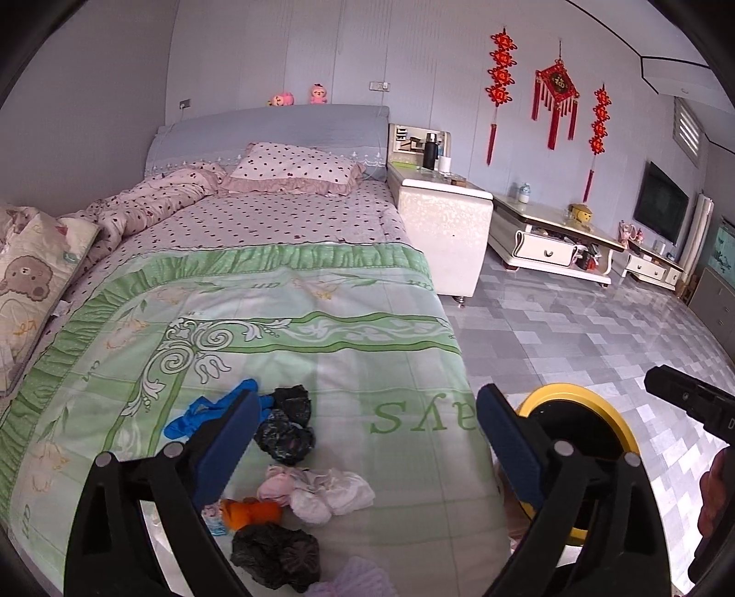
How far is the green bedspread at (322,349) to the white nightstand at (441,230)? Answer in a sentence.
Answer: The distance of the green bedspread at (322,349) from the white nightstand at (441,230) is about 98.7 cm.
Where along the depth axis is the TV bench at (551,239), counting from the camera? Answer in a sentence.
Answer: The distance between the lens and the TV bench at (551,239) is 175.3 cm.
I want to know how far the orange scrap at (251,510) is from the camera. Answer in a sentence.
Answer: The distance from the camera to the orange scrap at (251,510) is 20.9 cm.
